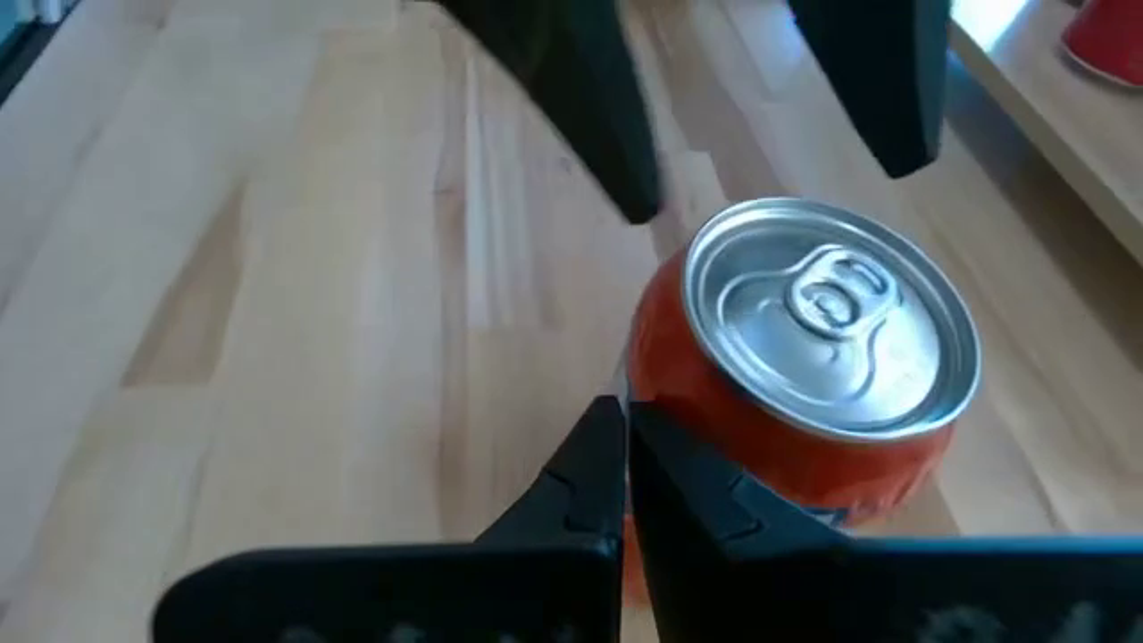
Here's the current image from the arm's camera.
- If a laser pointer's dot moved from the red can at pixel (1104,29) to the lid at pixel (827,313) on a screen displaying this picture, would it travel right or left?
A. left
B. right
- A
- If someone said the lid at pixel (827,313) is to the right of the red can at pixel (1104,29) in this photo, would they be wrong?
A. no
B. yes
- B
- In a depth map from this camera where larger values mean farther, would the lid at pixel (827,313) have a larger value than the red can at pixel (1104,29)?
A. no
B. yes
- A
